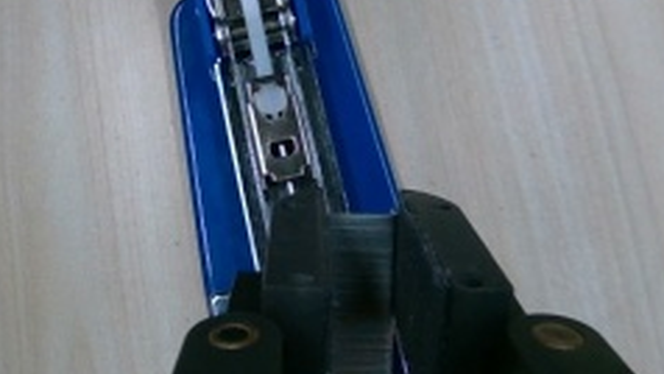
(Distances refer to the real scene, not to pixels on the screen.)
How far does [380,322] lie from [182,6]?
0.111m

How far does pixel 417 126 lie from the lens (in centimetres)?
17.7

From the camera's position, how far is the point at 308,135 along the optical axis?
0.474ft

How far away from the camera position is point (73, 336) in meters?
0.165

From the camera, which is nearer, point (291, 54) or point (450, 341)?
point (450, 341)

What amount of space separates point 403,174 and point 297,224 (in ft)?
0.290

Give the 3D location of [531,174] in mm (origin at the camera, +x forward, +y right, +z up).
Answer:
(175, 57, 4)

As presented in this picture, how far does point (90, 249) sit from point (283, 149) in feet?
0.221

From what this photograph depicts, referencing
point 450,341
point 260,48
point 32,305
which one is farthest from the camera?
point 32,305

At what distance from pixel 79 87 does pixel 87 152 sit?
0.065 ft

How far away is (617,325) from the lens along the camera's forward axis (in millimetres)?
168

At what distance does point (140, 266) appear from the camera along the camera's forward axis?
16.9 centimetres

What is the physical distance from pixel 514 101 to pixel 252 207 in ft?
0.272

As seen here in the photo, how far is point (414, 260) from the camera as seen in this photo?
0.289 feet

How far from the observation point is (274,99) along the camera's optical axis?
0.469 feet

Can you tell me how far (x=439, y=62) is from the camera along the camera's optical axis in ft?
0.591

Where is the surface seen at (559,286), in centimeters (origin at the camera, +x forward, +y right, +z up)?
(16.9, 6.3, -2.7)

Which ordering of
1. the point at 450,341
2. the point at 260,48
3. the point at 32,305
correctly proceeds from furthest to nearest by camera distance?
the point at 32,305 → the point at 260,48 → the point at 450,341

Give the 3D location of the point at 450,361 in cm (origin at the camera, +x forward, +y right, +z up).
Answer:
(7.5, 1.5, -2.2)

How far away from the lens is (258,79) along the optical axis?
0.145 meters

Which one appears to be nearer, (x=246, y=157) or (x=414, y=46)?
(x=246, y=157)

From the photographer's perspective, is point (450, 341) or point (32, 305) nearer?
point (450, 341)

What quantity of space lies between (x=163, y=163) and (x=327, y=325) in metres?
0.113
